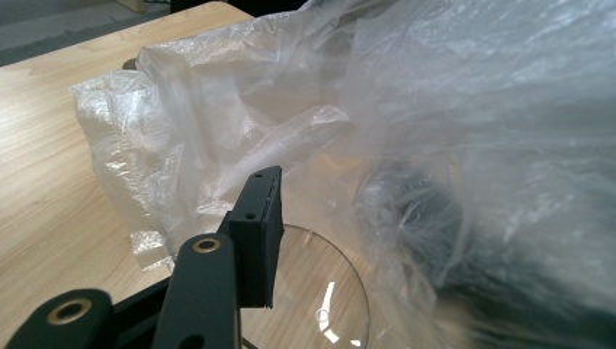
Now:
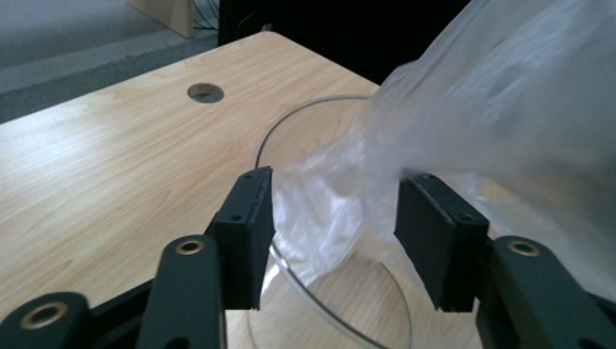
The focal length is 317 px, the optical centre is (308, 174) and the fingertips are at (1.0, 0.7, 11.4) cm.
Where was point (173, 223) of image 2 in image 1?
[103, 217]
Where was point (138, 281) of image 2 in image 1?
[59, 287]
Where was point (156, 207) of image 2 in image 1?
[82, 200]
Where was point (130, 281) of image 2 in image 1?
[47, 288]
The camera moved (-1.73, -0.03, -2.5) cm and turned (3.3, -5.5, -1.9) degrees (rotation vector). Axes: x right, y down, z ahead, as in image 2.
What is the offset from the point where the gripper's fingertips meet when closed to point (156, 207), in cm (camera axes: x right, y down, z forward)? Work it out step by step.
Same point in image 1: (82, 200)
Lens distortion: small
Without the rotation = (82, 200) rotated by (-3.3, 5.5, 1.9) degrees = (123, 210)
Shift in x = 123 - 156 = -33 px
Pixels from centre = 123 - 308 = -185 px
Depth = (focal length · move right - pixels from centre · move ahead) / shift = (317 · (-1.73) - (-185) · (-2.5)) / (-33) = (-548.41 - 462.5) / (-33) = -1010.91 / (-33) = 30.6 cm
Right of the camera = (x - centre x) · depth / focal length = (156 - 308) · 30.6 / 317 = -14.7 cm
Down from the camera = (y - centre y) · depth / focal length = (207 - 174) · 30.6 / 317 = 3.2 cm
From the fingertips = (right, down, depth) - fingertips = (-14.7, 3.2, 30.6) - (1.0, 0.7, 11.4) = (-15.7, 2.5, 19.2) cm
If I closed now, would that point be between the fingertips? no
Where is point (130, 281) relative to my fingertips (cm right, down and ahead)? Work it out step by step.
Same point in image 1: (47, 288)
Lens distortion: small
Without the rotation = (47, 288) rotated by (-3.3, 5.5, 1.9) degrees = (86, 292)
Shift in x = 86 - 130 = -44 px
Pixels from centre = 86 - 308 = -222 px
Depth = (focal length · move right - pixels from centre · move ahead) / shift = (317 · (-1.73) - (-222) · (-2.5)) / (-44) = (-548.41 - 555) / (-44) = -1103.41 / (-44) = 25.1 cm
Right of the camera ≈ -14.3 cm
Down from the camera ≈ 8.5 cm
From the fingertips = (right, down, depth) - fingertips = (-14.3, 8.5, 25.1) - (1.0, 0.7, 11.4) = (-15.3, 7.8, 13.7) cm
If I closed now, would that point be between the fingertips? no
